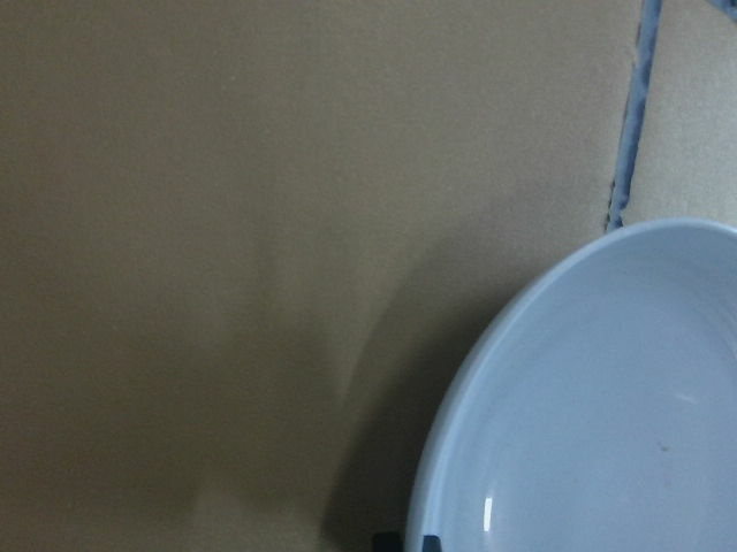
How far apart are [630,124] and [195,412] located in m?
0.18

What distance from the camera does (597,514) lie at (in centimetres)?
19.0

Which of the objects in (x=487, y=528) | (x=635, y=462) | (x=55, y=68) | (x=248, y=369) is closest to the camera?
(x=55, y=68)

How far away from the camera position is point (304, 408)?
0.15 metres

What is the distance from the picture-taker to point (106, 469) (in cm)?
12.6

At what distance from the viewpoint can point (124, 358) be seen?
126mm

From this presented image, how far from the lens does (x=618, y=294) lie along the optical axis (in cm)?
18.8

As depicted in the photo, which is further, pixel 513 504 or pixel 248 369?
pixel 513 504

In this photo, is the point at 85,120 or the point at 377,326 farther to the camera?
the point at 377,326

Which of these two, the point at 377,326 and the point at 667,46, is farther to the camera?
the point at 667,46

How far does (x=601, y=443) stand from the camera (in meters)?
0.19

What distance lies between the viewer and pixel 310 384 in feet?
0.48

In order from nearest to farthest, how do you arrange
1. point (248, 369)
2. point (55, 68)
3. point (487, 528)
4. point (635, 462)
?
point (55, 68) → point (248, 369) → point (487, 528) → point (635, 462)

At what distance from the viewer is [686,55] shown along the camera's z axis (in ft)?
0.69

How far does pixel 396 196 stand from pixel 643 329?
108mm

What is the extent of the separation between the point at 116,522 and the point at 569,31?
201mm

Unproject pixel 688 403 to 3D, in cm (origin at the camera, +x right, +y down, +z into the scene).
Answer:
(12.4, 4.8, 20.7)

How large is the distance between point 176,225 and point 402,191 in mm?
64

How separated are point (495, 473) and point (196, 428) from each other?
0.313 ft

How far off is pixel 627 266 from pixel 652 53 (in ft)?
0.28

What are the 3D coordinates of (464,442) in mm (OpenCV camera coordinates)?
(29, 50, 164)

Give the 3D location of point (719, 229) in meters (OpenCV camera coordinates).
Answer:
(0.123, -0.017, 0.187)

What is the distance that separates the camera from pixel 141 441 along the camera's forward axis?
129mm
